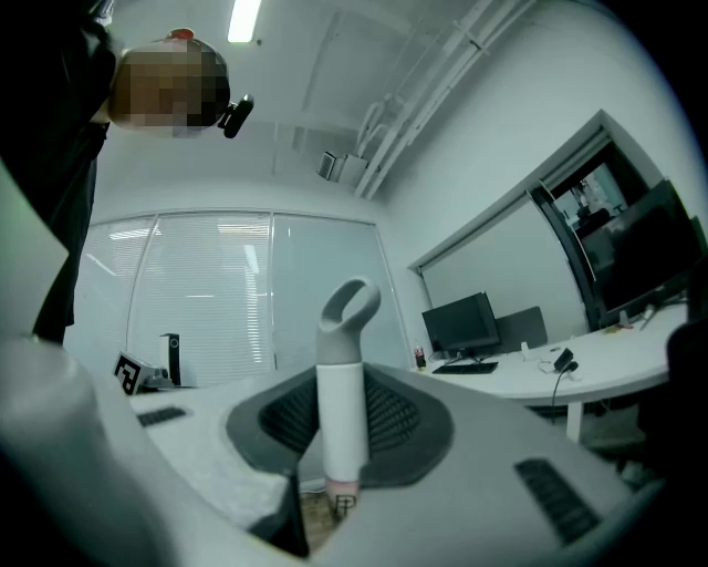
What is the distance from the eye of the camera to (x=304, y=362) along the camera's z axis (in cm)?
111.2

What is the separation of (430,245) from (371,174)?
3.397 feet

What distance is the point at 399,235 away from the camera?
6.255 ft

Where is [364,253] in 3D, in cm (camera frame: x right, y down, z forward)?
(16.7, -31.5, 169.3)

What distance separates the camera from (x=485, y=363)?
2.600 ft

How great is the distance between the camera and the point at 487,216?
41.10 inches

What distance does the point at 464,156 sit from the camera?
105.5 cm

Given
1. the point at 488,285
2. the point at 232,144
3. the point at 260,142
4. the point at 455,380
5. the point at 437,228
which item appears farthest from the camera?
the point at 260,142

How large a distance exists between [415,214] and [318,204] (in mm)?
1064

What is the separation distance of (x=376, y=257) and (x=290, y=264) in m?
0.877

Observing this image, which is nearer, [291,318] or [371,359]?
[291,318]

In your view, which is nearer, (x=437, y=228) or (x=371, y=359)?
(x=371, y=359)

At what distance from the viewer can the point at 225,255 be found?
1.167 metres

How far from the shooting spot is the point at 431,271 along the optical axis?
166.5 centimetres

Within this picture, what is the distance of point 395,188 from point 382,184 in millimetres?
362

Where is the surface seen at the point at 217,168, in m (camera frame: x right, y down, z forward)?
(-1.520, -1.335, 1.414)

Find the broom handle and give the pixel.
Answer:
[339, 391]

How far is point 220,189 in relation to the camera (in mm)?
1343
